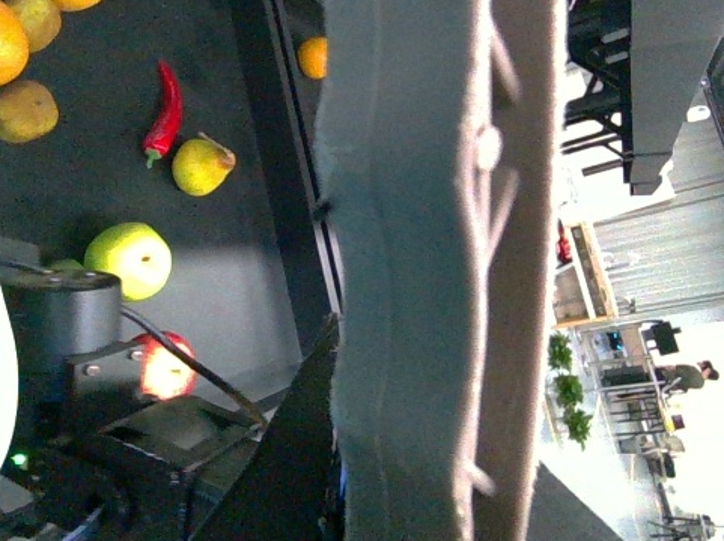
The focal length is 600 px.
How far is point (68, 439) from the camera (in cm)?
26.5
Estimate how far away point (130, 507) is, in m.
0.245
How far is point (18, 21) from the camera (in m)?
0.522
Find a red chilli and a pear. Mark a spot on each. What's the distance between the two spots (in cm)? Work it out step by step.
Red chilli: pixel (164, 113), depth ≈ 74.1 cm
Pear: pixel (202, 166), depth ≈ 72.9 cm
Difference in the image plane ≈ 8.2 cm
Depth difference = 74.1 - 72.9 = 1.2 cm
Distance = sqrt(difference in the image plane^2 + depth difference^2) = sqrt(8.2^2 + 1.2^2) = 8.3 cm
